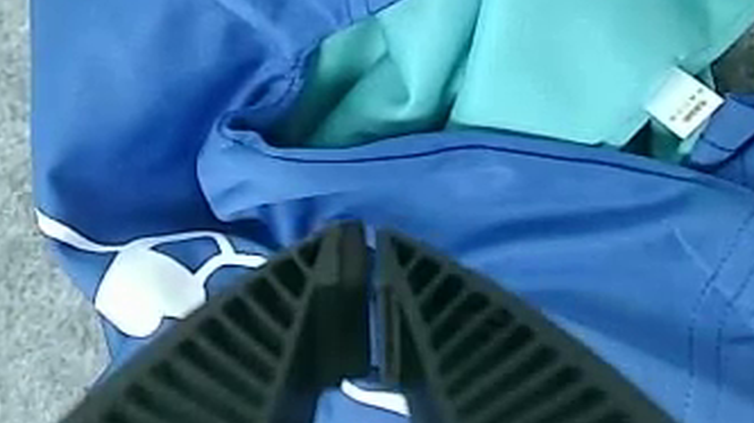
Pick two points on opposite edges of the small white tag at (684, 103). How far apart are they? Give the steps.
True size ≈ 1.4 cm
Edges: (667, 127), (700, 81)
Size in the image = √((700 - 667)² + (127 - 81)²) = 57 px
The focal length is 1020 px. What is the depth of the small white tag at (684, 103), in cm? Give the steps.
Distance = focal length · true size / size in the image = 1020 · 1.4 / 57 = 25.1 cm
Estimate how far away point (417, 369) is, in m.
0.108
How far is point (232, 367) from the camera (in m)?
0.101
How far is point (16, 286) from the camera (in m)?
0.327
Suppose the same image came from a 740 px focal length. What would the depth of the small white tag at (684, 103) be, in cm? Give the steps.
Distance = focal length · true size / size in the image = 740 · 1.4 / 57 = 18.2 cm
